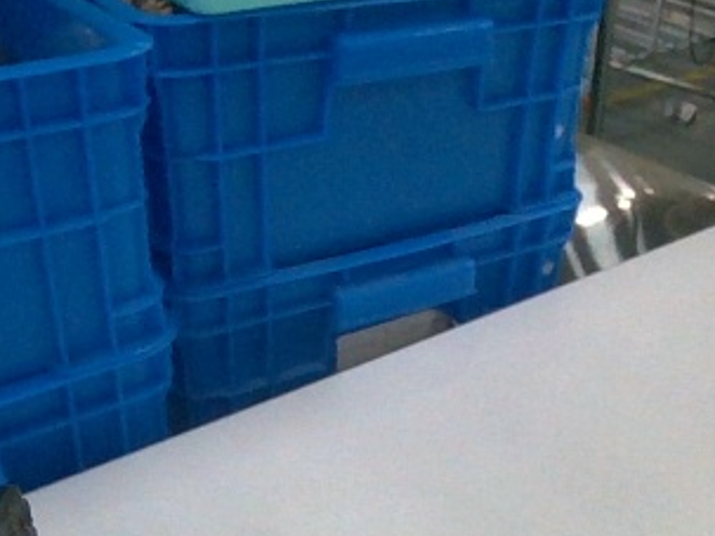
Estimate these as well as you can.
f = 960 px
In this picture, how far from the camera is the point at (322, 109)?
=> About 54.7 cm.
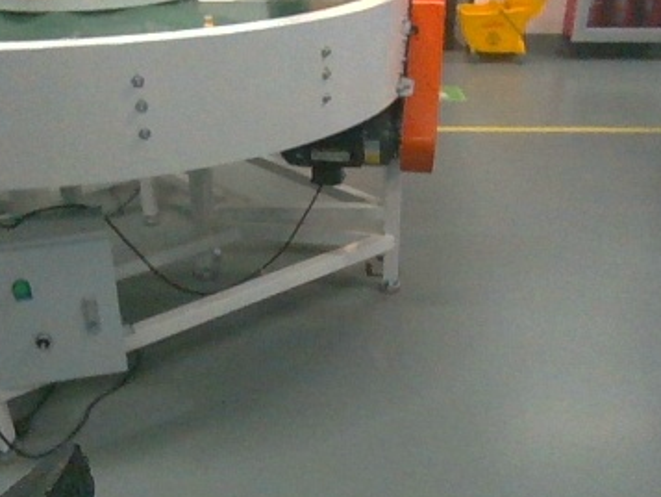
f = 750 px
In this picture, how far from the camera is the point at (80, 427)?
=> About 160.9 cm.
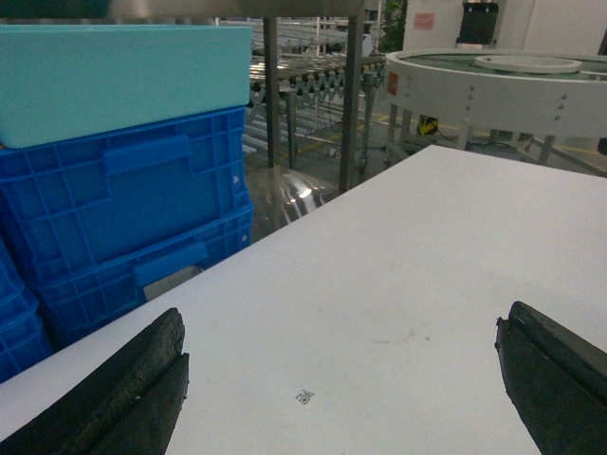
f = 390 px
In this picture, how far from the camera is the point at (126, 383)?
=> About 7.8 cm.
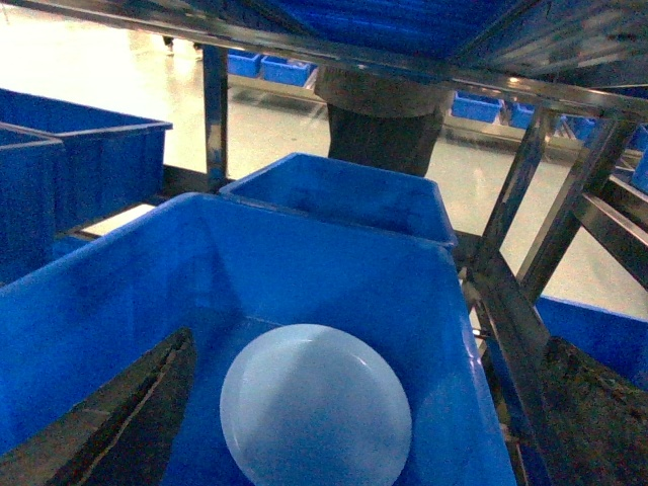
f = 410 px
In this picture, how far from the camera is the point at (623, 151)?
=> About 72.4 cm.
